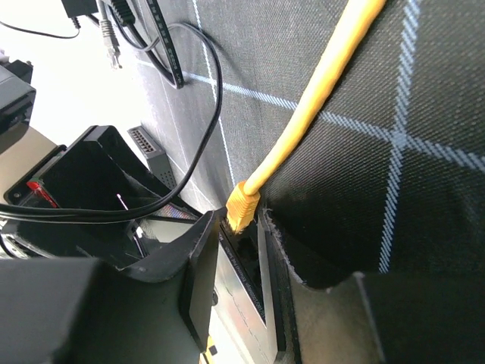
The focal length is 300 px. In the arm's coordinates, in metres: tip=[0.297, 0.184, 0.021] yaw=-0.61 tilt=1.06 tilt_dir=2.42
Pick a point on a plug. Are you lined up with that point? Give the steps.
Plug: pixel (241, 207)
Where the gripper would land if it went straight down: (238, 217)
Offset right in the image ≈ 0.004 m
Offset up in the image ≈ 0.013 m
Image right, in the arm's axes = (cos(yaw), sin(yaw)) = (cos(-0.61), sin(-0.61)) = (0.820, -0.573)
Image up, in the arm's axes = (-sin(yaw), cos(yaw)) = (0.573, 0.820)
Move = offset right × image right + offset up × image up = 0.004 × (0.820, -0.573) + 0.013 × (0.573, 0.820) = (0.011, 0.008) m
Target = tip + move = (0.297, 0.184) + (0.011, 0.008) = (0.308, 0.192) m
Distance to move = √(0.011² + 0.008²) = 0.014 m
Lined up (within 0.02 m)? 0.014 < 0.02, so yes
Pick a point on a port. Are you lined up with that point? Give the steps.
Port: pixel (233, 230)
Where the gripper would land if it went straight down: (238, 217)
Offset right in the image ≈ 0.001 m
Offset up in the image ≈ -0.008 m
Image right, in the arm's axes = (cos(yaw), sin(yaw)) = (cos(-0.61), sin(-0.61)) = (0.820, -0.573)
Image up, in the arm's axes = (-sin(yaw), cos(yaw)) = (0.573, 0.820)
Move = offset right × image right + offset up × image up = 0.001 × (0.820, -0.573) + (-0.008) × (0.573, 0.820) = (-0.004, -0.007) m
Target = tip + move = (0.297, 0.184) + (-0.004, -0.007) = (0.293, 0.177) m
Distance to move = √((-0.004)² + (-0.007)²) = 0.008 m
Lined up (within 0.02 m)? 0.008 < 0.02, so yes
